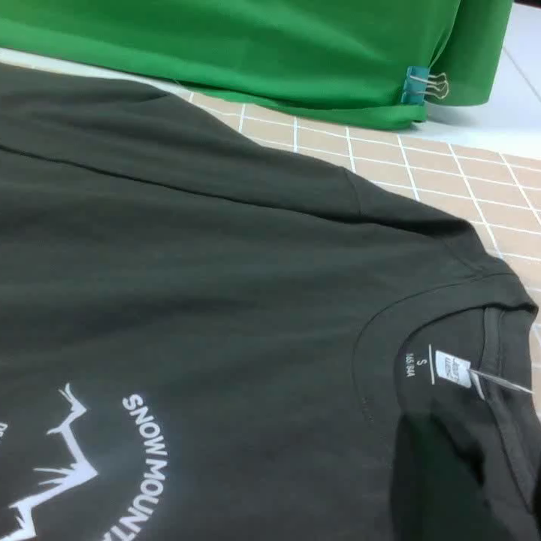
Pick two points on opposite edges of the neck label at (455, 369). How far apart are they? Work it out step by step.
Physical size ≈ 2.0 cm
Edges: (434, 362), (470, 375)
Size in the image = sqrt((470 - 434)^2 + (375 - 362)^2) = 38 px
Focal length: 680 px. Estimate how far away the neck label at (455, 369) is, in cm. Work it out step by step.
Depth = focal length * physical size / size in the image = 680 * 2.0 / 38 = 35.8 cm
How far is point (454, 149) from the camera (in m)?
0.62
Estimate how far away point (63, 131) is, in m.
0.51
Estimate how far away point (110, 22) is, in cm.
61.5
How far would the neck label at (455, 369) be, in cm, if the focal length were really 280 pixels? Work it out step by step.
Depth = focal length * physical size / size in the image = 280 * 2.0 / 38 = 14.7 cm
